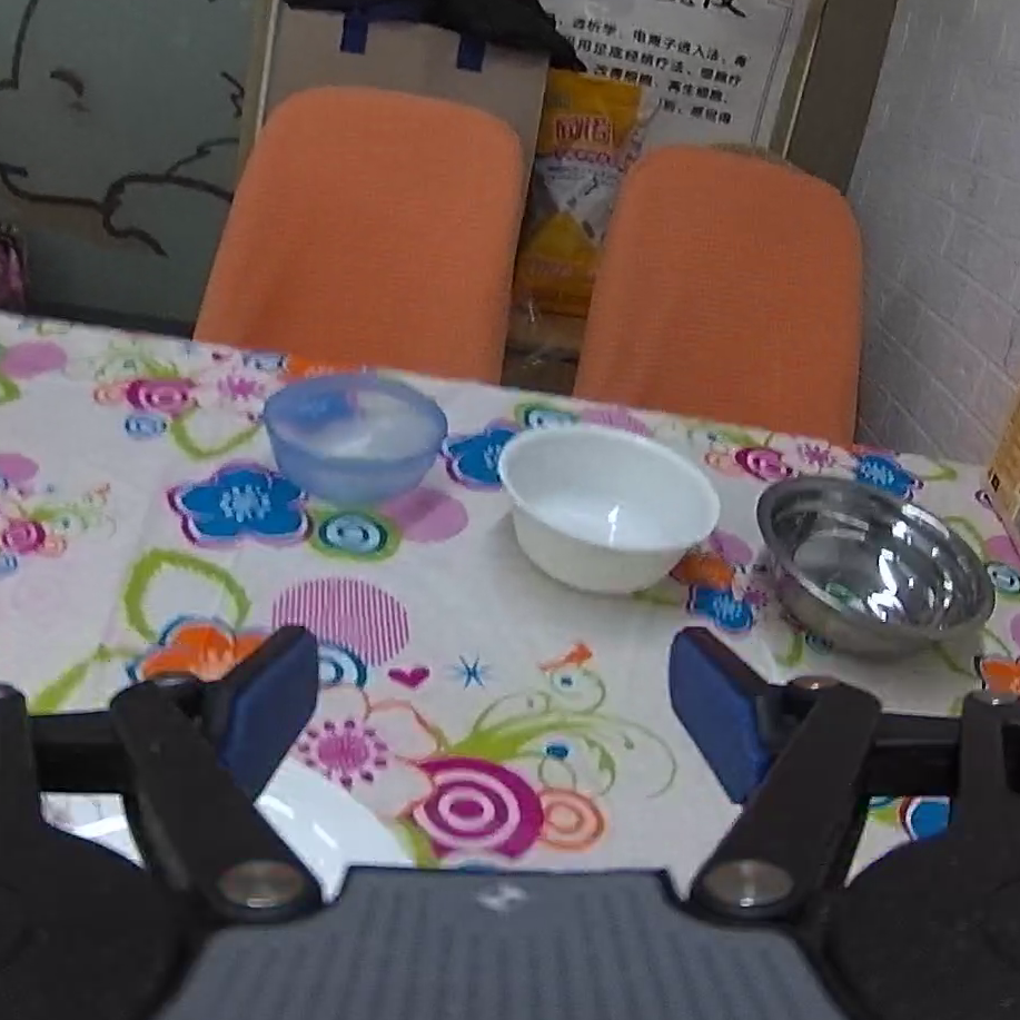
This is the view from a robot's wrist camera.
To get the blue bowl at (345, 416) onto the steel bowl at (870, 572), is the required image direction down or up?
Down.
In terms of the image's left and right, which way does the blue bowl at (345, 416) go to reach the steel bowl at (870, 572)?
Right.
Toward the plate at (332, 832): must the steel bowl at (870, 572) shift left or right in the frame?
Left.
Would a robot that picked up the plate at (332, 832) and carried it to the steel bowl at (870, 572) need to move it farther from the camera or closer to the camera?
Farther.
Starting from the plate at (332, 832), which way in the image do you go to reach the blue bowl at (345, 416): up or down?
Up.
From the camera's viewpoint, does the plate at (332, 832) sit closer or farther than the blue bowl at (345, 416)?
Closer.
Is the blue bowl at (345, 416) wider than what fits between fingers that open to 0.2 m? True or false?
False.
